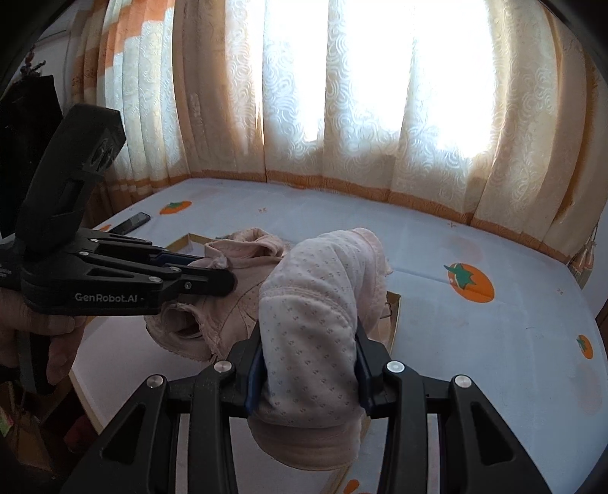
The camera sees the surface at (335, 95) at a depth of 367 millimetres.
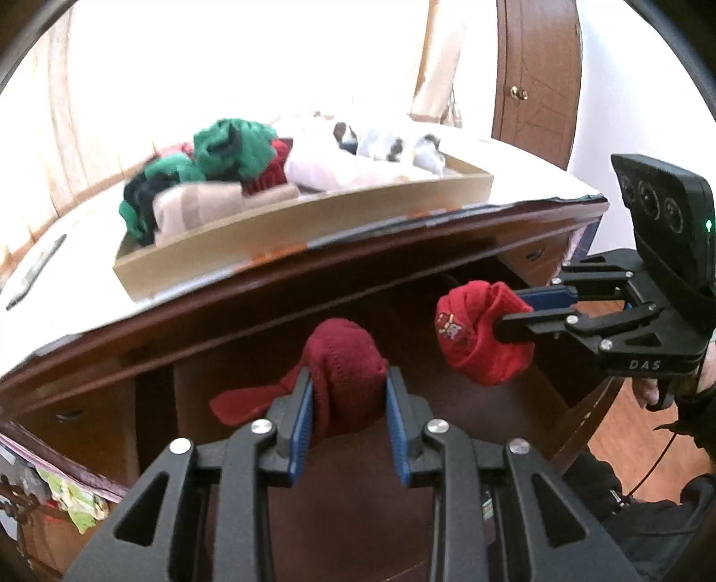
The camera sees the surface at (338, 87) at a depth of 524 millimetres.
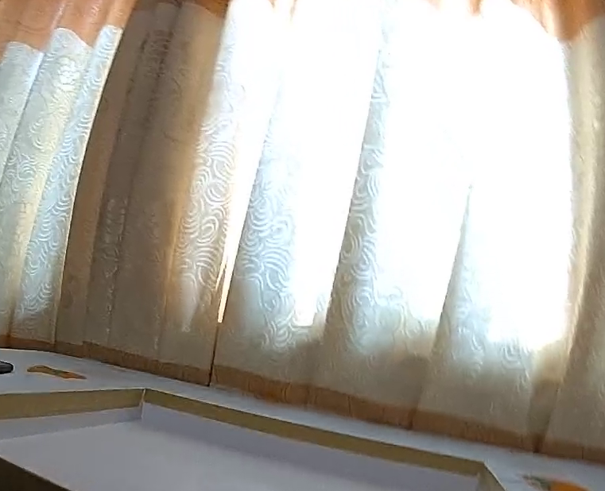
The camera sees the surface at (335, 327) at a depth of 661 millimetres.
